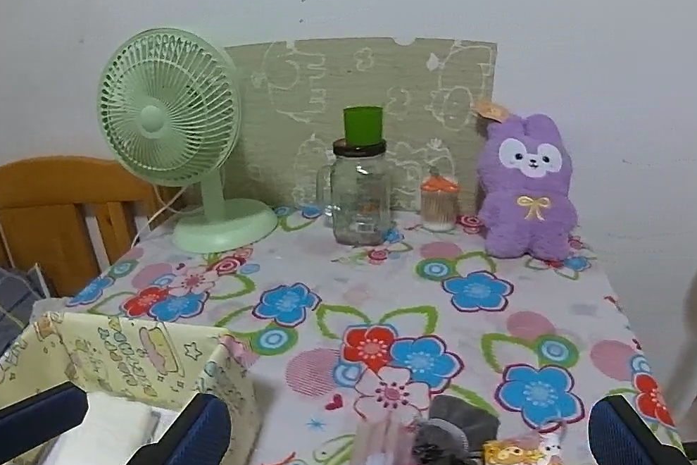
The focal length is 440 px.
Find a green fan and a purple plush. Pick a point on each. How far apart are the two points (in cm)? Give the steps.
Green fan: at (167, 89), depth ≈ 42.2 cm
Purple plush: at (526, 213), depth ≈ 55.2 cm
Offset across the image ≈ 46.2 cm
Depth offset = 55.2 - 42.2 = 13.0 cm
Total distance = √(offset across the image² + depth offset²) = √(46.2² + 13.0²) = 48.0 cm
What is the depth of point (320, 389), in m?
0.36
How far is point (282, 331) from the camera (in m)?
0.43
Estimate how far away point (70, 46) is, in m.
0.59
